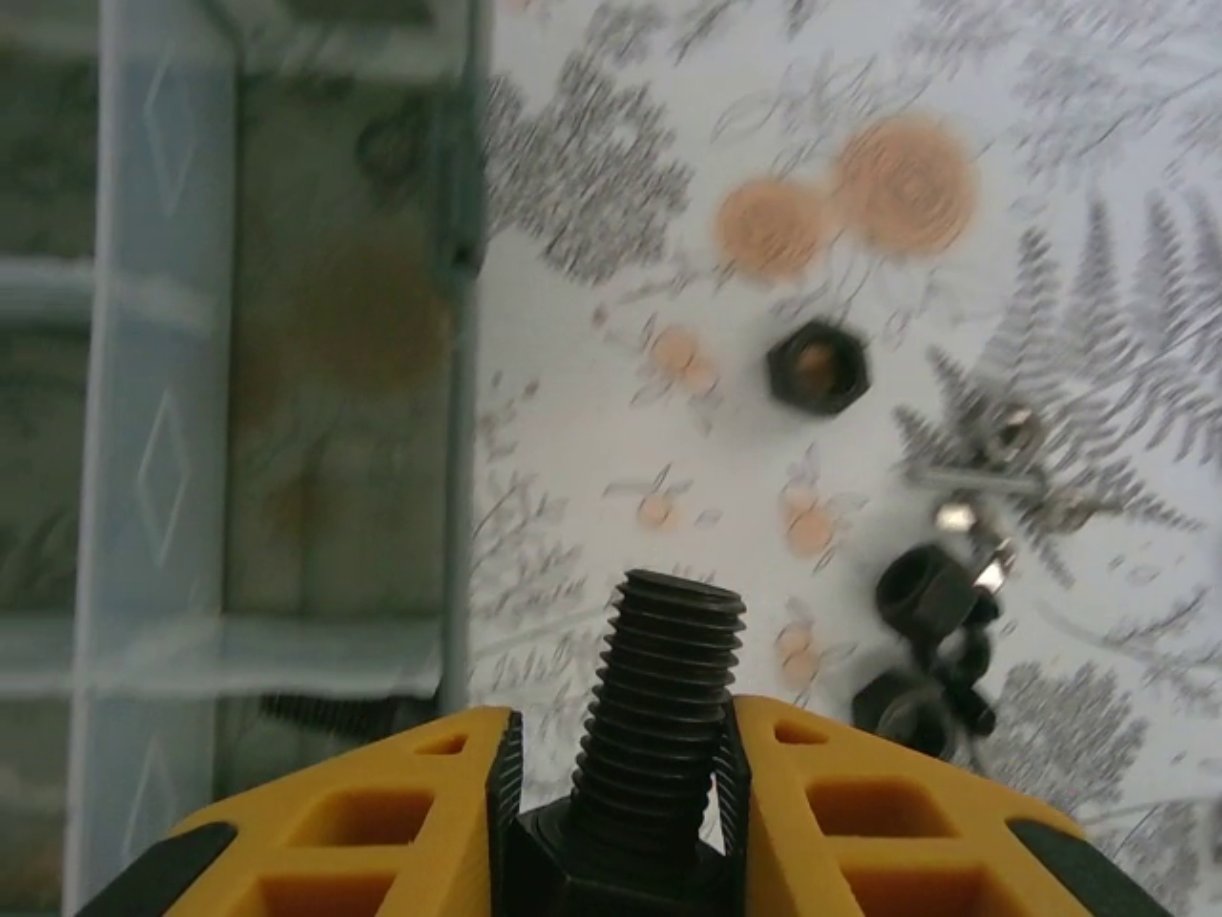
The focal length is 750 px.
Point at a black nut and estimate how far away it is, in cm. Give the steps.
Pixel: (816, 367)
Edge pixels: (771, 374), (867, 363)
Size in the image = √((867 - 771)² + (374 - 363)²) = 97 px
True size ≈ 2.5 cm
Distance = focal length · true size / size in the image = 750 · 2.5 / 97 = 19.3 cm
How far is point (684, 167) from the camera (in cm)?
20.1
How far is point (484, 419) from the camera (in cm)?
19.6
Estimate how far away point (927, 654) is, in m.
0.202
